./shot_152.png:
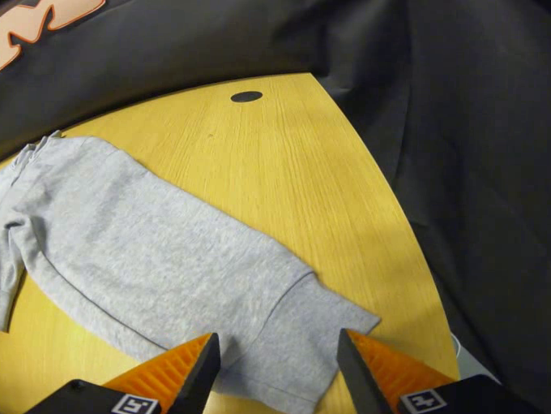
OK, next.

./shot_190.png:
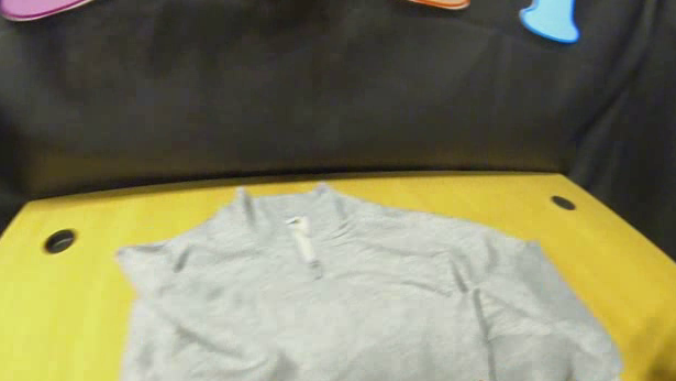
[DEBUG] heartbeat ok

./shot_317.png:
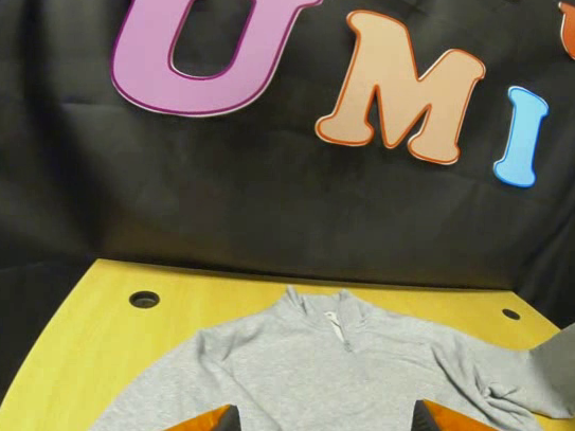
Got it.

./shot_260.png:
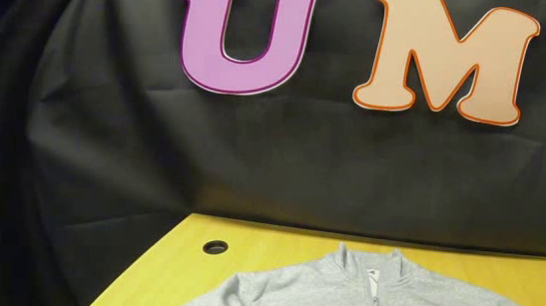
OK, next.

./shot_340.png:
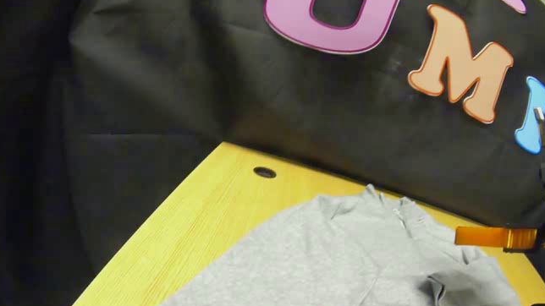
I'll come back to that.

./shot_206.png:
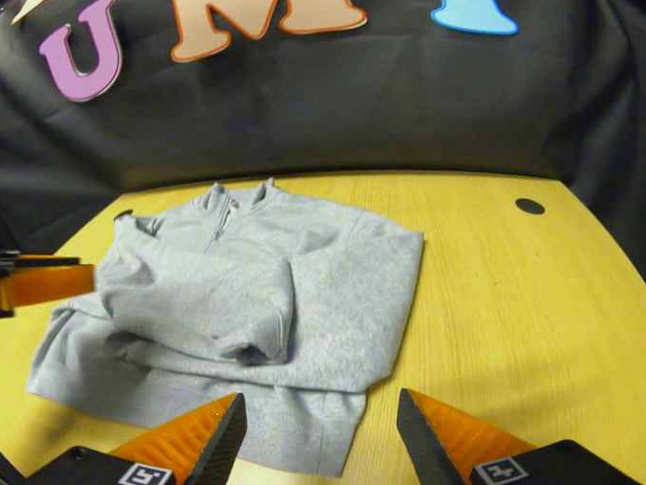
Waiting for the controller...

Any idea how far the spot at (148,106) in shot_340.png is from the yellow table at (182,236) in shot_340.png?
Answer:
around 408 mm
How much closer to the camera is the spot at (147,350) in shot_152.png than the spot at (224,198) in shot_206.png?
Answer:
461 mm
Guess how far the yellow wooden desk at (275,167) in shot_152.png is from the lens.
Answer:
around 281 mm
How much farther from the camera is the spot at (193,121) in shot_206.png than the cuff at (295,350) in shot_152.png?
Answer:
441 mm
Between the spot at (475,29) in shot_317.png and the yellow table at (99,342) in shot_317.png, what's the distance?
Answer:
around 925 mm
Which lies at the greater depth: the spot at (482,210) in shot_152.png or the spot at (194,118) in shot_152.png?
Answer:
the spot at (482,210) in shot_152.png
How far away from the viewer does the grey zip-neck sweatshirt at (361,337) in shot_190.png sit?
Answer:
around 280 mm
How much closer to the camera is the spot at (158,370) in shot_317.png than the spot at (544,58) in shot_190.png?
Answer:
159 mm
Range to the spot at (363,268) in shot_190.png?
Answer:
around 362 mm
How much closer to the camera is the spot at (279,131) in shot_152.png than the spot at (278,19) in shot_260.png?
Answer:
219 mm
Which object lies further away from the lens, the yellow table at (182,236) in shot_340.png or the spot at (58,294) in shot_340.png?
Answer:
the spot at (58,294) in shot_340.png
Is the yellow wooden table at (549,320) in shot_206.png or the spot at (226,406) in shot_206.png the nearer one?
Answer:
the spot at (226,406) in shot_206.png
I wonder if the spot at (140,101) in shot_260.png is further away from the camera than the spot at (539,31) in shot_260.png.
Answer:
yep
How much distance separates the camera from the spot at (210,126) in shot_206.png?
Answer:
around 586 mm
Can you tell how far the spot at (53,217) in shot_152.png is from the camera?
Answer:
around 251 mm
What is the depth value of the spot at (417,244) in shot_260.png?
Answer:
around 627 mm
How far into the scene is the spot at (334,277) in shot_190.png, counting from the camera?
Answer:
around 348 mm
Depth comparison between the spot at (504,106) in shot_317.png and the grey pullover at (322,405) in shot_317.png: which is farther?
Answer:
the spot at (504,106) in shot_317.png
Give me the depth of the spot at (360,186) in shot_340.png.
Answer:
around 705 mm
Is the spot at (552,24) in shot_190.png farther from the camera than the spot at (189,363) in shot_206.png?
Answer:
yep
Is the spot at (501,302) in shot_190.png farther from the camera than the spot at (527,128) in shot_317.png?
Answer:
nope
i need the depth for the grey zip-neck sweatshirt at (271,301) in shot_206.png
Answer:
around 280 mm
